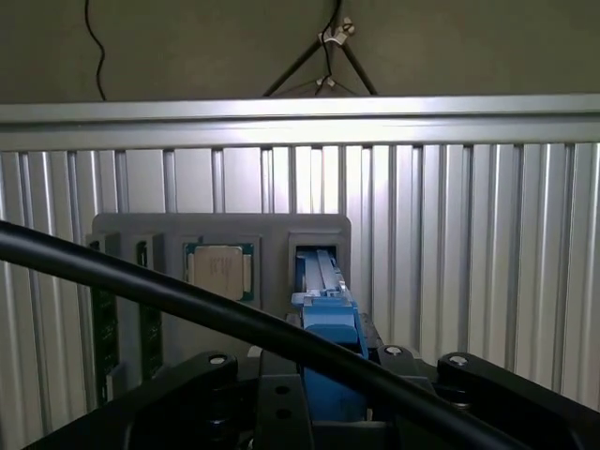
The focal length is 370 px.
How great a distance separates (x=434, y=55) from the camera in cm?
110.3

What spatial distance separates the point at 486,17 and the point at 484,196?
3.587ft

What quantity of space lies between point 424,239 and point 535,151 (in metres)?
0.113

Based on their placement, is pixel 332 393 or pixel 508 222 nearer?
pixel 332 393

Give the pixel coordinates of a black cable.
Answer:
(141, 287)

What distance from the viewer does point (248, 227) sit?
0.950 ft

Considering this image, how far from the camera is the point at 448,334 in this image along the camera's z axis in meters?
0.304

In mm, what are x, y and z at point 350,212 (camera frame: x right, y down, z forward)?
(40, -13, 296)

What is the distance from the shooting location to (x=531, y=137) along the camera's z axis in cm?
29.1

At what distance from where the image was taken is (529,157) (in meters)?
0.293

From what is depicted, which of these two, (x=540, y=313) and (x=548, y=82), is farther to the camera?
(x=548, y=82)

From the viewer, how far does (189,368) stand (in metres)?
0.097

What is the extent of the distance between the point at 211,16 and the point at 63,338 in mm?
1069

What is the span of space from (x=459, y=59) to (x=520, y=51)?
189 millimetres

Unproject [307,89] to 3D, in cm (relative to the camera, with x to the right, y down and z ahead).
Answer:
(1.9, -37.0, 97.5)

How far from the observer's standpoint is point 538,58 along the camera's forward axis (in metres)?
1.110

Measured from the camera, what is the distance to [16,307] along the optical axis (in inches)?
12.15

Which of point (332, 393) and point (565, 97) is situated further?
point (565, 97)
